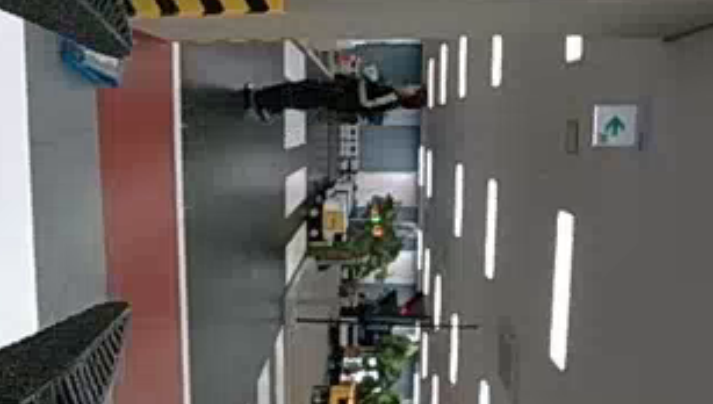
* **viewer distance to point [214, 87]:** 371 cm
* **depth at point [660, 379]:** 276 cm
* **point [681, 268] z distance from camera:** 259 cm
